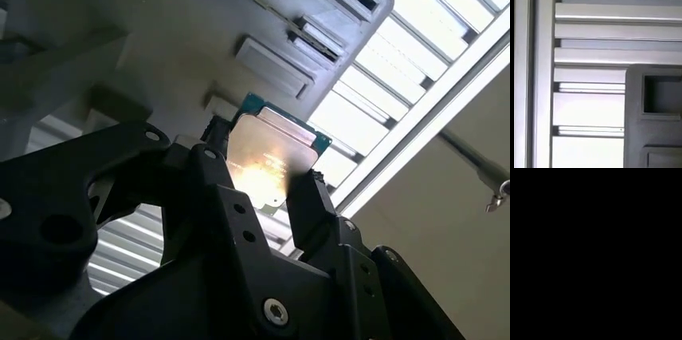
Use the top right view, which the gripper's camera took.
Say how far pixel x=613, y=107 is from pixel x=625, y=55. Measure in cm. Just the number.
4.8

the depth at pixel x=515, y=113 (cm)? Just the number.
28.8

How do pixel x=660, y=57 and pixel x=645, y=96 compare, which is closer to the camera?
pixel x=645, y=96

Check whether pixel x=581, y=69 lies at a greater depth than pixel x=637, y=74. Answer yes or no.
yes

